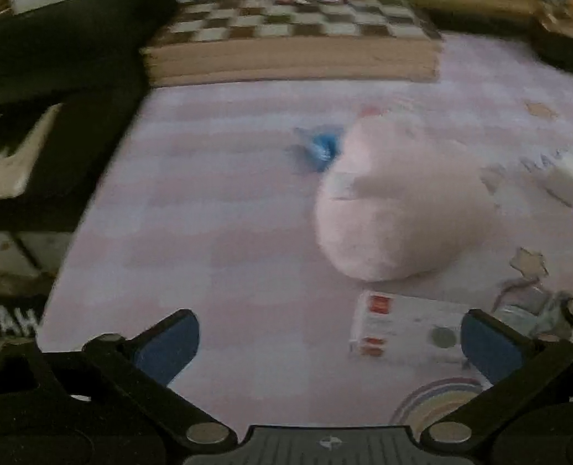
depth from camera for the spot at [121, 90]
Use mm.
The spot at [121, 90] sits 343 millimeters from the camera.
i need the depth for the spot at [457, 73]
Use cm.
Relative to the camera, the spot at [457, 73] sits at a depth of 37.4 centimeters.
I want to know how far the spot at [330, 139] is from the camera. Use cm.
Seen from the camera, the spot at [330, 139] lies at a depth of 27.1 centimeters.
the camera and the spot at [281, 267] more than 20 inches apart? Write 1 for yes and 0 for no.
0
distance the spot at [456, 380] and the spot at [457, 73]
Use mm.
The spot at [457, 73] lies at a distance from the spot at [456, 380] of about 319 millimeters.
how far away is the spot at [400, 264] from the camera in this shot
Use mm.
The spot at [400, 264] has a depth from the camera of 190 millimeters.
